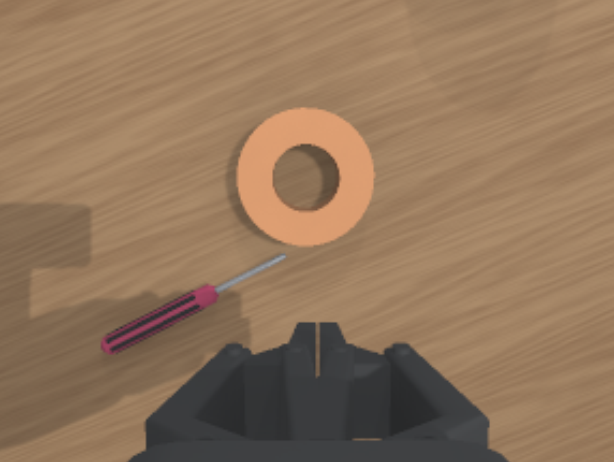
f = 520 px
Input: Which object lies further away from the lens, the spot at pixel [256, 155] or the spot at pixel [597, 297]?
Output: I think the spot at pixel [597, 297].
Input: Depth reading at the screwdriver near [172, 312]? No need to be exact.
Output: Roughly 26 centimetres.
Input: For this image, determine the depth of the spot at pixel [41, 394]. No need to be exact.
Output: 28 centimetres.
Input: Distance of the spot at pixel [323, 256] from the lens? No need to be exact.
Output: Maybe 27 centimetres.
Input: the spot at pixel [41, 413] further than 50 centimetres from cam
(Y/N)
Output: N
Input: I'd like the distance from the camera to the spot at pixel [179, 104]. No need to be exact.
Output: 26 centimetres or so.
